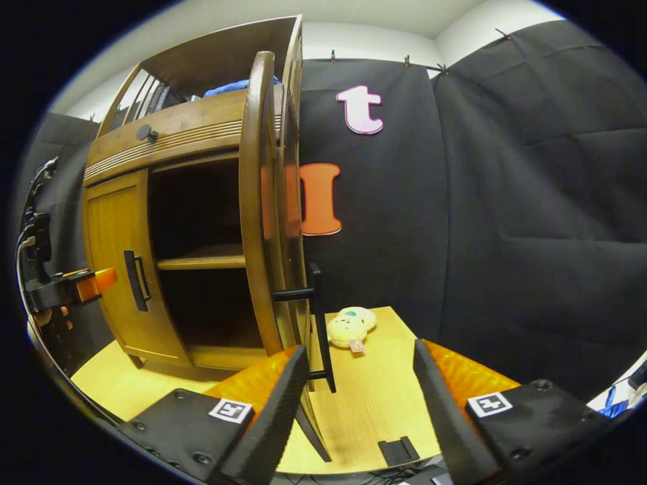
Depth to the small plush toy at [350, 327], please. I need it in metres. Somewhere near 0.740 metres.
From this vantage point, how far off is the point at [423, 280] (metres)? 1.007 metres.
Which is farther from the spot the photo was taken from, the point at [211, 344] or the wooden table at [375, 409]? The point at [211, 344] is further.
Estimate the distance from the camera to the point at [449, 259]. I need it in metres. Roughly 0.950 metres from the viewpoint.
